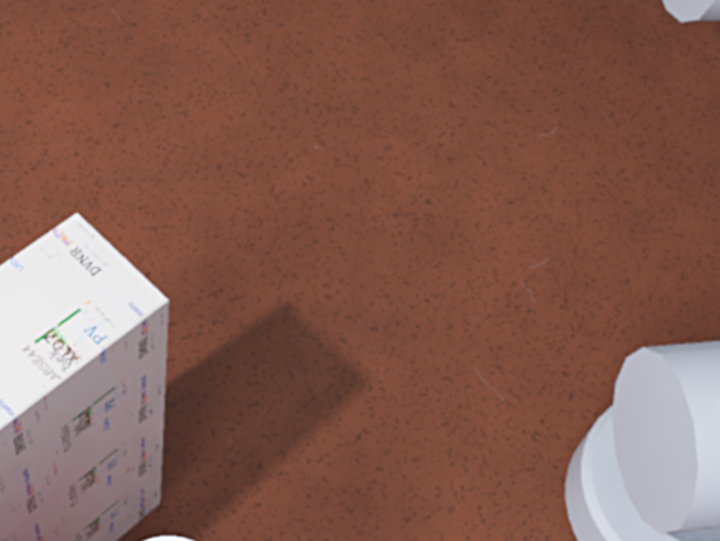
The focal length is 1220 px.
[INFO] larger camera distance the spot at pixel (606, 464) or the spot at pixel (700, 390): the spot at pixel (606, 464)
[INFO] depth to the spot at pixel (630, 464): 58.0 centimetres
[INFO] how much farther the spot at pixel (149, 192) is than the spot at pixel (672, 354): 16.2 centimetres
[INFO] the spot at pixel (136, 441) range from camera: 51.6 centimetres
[INFO] estimated depth of the spot at pixel (503, 374): 67.8 centimetres
[INFO] dist the spot at pixel (136, 441) to the spot at pixel (700, 390): 24.3 centimetres
